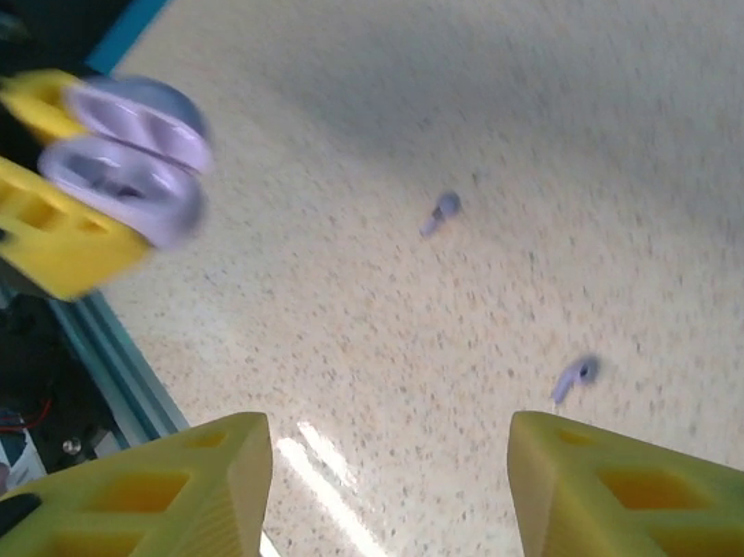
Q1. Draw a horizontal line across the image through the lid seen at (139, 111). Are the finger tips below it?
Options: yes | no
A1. yes

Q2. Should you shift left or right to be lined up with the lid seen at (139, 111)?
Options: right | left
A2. left

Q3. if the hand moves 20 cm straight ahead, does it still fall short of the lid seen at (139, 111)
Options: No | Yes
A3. No

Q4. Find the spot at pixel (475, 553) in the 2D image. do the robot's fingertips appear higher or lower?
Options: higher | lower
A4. higher

